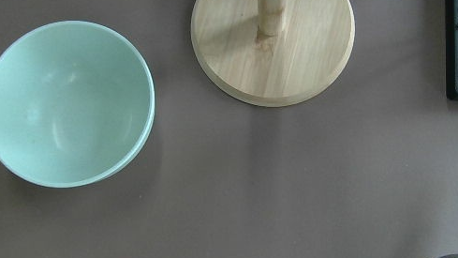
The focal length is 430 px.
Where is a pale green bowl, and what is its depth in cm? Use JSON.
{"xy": [67, 102], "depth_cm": 38.4}
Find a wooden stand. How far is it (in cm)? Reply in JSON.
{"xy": [273, 16], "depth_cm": 35.9}
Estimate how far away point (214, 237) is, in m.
0.37
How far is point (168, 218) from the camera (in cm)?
37.7
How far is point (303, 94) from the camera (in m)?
0.39
